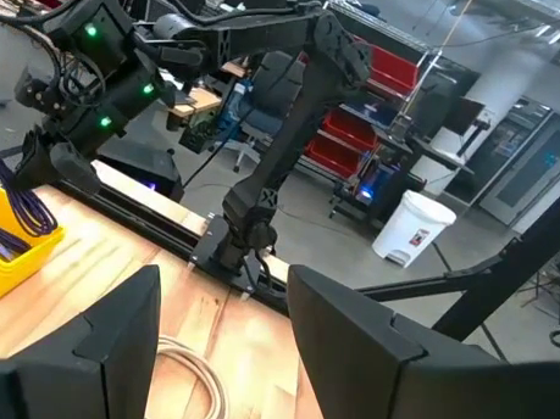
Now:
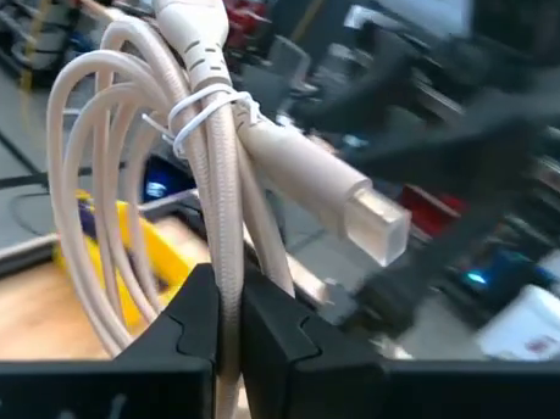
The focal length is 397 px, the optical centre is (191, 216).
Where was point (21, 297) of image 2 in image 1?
out of view
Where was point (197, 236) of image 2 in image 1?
[75, 197]
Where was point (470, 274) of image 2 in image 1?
[360, 193]
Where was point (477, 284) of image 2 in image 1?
[367, 199]
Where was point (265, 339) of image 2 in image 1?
on the gripper
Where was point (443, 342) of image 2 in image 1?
[346, 255]
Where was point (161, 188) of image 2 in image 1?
hidden
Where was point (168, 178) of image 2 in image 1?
hidden
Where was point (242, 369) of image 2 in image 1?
on the gripper
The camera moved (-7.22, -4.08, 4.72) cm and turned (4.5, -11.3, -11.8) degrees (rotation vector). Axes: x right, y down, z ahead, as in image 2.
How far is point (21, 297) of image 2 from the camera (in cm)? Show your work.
Same point in image 1: out of view, so can't triangulate
Depth ≈ 43.3 cm
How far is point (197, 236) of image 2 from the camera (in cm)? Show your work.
Same point in image 1: (75, 197)
Lens distortion: small
Corrected for the turn = (75, 197) rotated by (-4.5, 11.3, 11.8) degrees = (159, 214)
Parallax in x = 159 − 197 = -38 px
Pixels from centre = 159 − 191 = -32 px
Depth = (focal length × move right − pixels from centre × move ahead) / parallax = (397 × (-7.22) − (-32) × 4.72) / (-38) = (-2866.34 − (-151.04)) / (-38) = -2715.3 / (-38) = 71.5 cm
